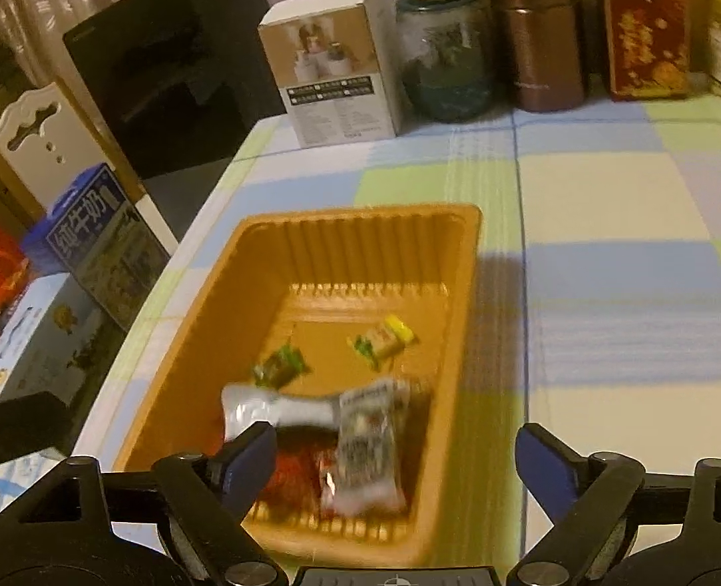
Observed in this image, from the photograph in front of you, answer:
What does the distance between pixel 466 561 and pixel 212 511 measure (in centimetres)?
23.3

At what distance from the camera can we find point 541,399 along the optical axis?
0.314 m

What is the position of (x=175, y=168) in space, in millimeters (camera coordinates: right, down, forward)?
(-384, -258, 960)

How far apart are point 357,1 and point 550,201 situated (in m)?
0.305

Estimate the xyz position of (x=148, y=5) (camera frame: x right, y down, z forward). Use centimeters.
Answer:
(-36.9, -49.0, 69.3)

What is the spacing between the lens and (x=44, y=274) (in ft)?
2.630

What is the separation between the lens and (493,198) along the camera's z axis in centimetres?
47.7

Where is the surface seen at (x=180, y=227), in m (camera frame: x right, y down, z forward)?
(-0.414, -0.151, 1.084)

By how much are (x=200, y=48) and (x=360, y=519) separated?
779 mm

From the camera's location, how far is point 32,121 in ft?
3.742

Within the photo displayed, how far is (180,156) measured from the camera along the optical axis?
0.936 metres

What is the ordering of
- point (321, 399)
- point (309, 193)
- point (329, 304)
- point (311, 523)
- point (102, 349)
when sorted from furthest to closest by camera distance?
point (102, 349) > point (309, 193) > point (329, 304) > point (321, 399) > point (311, 523)

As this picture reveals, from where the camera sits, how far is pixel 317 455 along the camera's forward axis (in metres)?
0.315

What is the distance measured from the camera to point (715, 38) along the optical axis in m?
0.449

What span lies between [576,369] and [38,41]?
2.224 metres

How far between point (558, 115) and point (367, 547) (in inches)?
21.09

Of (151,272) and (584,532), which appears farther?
(151,272)

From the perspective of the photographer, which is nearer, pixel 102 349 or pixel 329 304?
pixel 329 304

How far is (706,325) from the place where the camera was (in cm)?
30.3

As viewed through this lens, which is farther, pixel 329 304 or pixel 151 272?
pixel 151 272

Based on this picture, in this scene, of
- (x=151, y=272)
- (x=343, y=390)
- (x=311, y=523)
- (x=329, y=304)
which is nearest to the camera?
(x=311, y=523)

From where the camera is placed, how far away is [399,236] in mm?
401

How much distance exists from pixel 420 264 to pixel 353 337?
3.23 inches
